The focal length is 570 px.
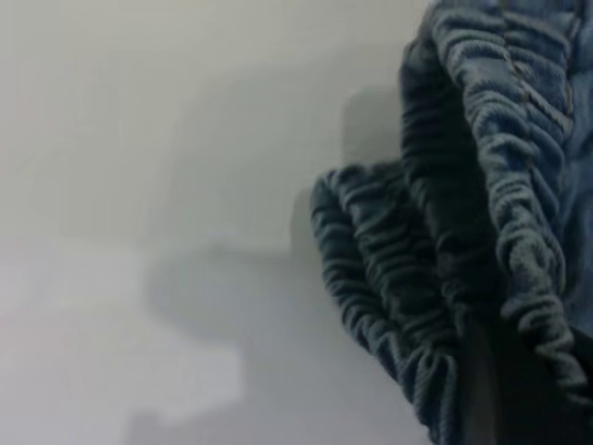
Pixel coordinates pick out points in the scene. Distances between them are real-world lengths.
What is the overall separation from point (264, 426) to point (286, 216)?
0.077 m

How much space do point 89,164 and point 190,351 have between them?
0.080 meters

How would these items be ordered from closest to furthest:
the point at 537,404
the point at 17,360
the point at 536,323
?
the point at 537,404 → the point at 536,323 → the point at 17,360

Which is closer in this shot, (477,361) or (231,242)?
(477,361)

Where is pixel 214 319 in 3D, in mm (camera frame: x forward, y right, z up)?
(208, -32, -33)

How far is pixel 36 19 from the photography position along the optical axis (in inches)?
8.81

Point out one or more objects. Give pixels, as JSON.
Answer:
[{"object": "ruched waistband", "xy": [481, 213]}]

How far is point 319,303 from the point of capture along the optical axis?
21.1cm

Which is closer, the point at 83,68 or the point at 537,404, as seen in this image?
the point at 537,404

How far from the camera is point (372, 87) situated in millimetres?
230

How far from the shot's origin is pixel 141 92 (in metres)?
0.221

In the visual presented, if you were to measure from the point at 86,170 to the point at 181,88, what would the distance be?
0.048 metres

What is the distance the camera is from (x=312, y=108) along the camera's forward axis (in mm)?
226

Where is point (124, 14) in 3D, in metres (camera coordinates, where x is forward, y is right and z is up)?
(0.227, -0.070, 0.085)

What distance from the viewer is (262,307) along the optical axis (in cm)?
21.0

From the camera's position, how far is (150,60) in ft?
0.736

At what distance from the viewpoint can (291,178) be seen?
220 mm

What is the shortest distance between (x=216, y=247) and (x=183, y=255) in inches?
0.48
